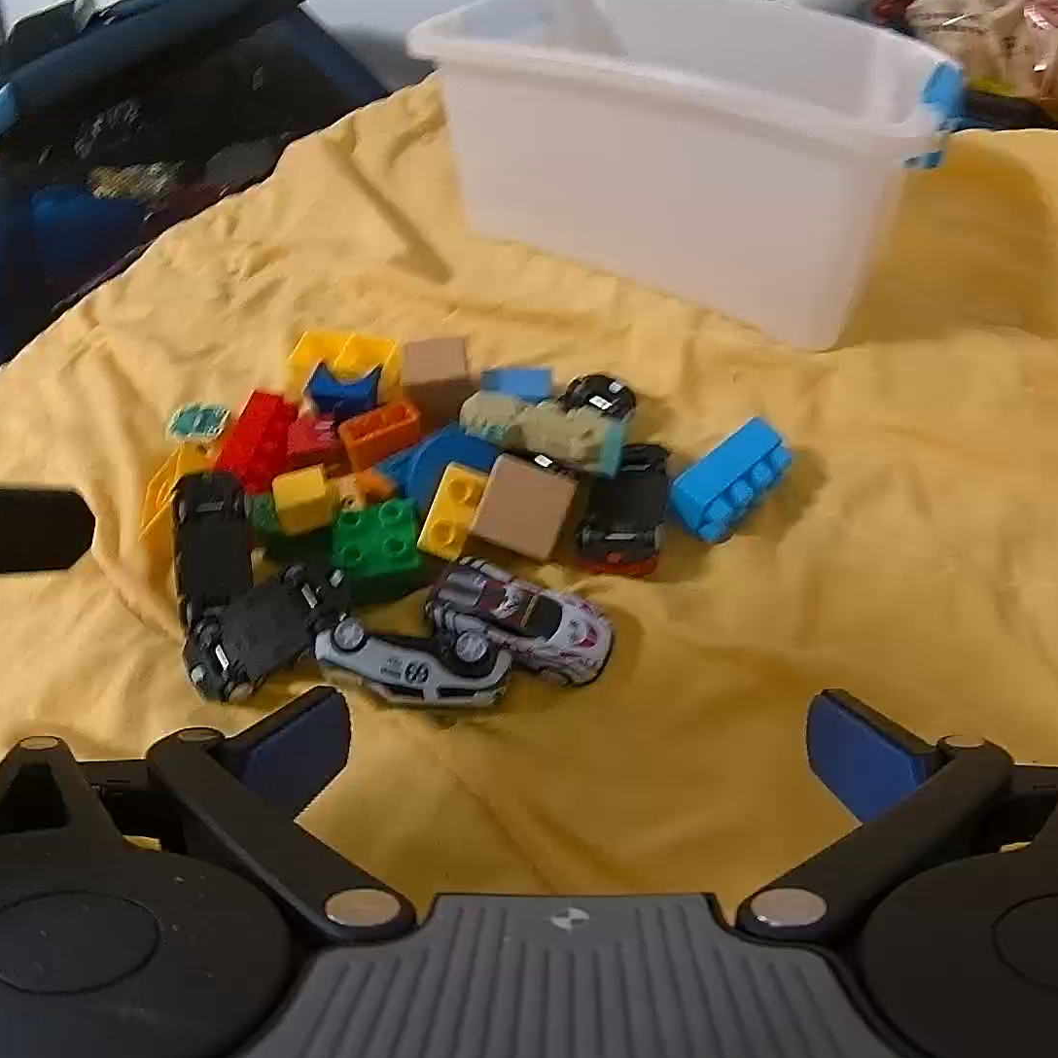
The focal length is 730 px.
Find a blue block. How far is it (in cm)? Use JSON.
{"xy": [731, 481], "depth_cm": 25.2}
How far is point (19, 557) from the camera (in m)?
0.129
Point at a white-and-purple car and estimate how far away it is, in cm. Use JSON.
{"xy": [522, 617], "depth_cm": 21.4}
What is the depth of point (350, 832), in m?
0.189
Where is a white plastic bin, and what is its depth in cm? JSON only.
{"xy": [687, 156], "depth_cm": 28.8}
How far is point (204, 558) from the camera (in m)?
0.231
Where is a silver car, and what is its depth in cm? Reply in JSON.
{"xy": [415, 666], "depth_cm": 20.9}
